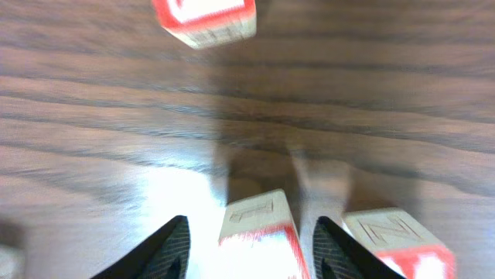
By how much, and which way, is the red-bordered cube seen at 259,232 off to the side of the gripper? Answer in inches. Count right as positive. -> 0.2
